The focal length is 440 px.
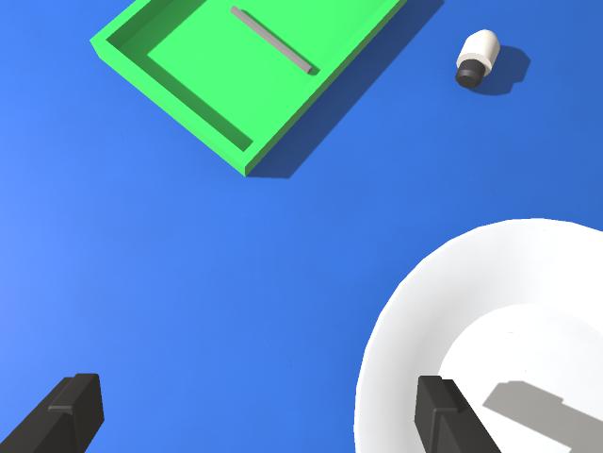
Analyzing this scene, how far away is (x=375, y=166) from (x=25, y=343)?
22.5cm

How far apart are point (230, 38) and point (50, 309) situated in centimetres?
19.7

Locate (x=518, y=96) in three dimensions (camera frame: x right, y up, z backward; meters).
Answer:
(0.151, 0.090, -0.305)

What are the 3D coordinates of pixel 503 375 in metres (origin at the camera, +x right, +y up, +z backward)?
(0.118, -0.086, -0.255)

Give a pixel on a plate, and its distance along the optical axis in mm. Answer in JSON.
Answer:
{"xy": [495, 340], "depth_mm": 259}

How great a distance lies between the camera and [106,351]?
0.783 feet

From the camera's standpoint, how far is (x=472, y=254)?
0.835 feet

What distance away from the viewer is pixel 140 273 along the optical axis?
25.0 cm

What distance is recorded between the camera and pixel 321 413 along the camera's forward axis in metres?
0.24

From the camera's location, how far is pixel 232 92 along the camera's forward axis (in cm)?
27.9

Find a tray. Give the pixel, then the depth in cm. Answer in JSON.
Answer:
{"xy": [237, 62], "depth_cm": 28.4}

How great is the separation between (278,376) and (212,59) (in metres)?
0.20

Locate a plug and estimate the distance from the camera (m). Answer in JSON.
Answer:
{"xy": [477, 58], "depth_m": 0.286}

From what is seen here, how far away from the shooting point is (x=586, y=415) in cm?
25.5

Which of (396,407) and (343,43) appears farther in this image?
(343,43)

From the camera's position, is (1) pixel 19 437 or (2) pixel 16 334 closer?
(1) pixel 19 437

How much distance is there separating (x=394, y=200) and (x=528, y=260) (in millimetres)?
87

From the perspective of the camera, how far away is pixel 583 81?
31.4 centimetres

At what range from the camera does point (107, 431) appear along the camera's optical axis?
0.754 feet

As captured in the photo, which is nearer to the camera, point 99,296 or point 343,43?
point 99,296
